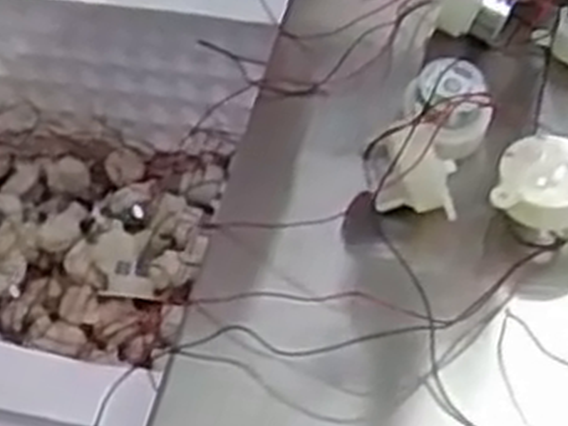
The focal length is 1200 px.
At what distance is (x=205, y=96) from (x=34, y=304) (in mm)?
191

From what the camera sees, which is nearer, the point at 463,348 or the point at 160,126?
the point at 463,348

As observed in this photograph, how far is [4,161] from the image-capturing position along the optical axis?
3.016 ft

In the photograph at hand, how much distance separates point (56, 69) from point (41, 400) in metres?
0.349

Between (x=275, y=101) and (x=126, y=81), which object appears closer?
(x=275, y=101)

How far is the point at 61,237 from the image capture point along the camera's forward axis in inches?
33.99

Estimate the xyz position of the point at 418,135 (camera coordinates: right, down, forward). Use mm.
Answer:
(44, -26, 396)

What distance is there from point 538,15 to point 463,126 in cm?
8.3

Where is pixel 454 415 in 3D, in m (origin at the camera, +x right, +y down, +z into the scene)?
(0.052, 0.061, 0.370)

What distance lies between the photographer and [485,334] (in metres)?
0.382

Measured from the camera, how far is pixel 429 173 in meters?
0.404

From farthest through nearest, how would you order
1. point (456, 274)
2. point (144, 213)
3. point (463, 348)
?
point (144, 213), point (456, 274), point (463, 348)

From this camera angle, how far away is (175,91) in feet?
2.863

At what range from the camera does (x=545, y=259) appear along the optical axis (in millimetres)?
409

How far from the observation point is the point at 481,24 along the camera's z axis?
461mm

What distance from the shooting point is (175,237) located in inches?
33.70

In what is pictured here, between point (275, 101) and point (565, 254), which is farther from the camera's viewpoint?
point (275, 101)

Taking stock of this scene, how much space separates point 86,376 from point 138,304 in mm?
219

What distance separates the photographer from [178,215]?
2.816 feet

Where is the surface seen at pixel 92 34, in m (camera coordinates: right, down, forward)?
(-0.133, -0.124, 0.823)

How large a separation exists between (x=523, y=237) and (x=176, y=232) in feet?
1.574

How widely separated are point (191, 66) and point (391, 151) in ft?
1.546

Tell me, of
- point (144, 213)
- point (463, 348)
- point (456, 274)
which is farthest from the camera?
point (144, 213)
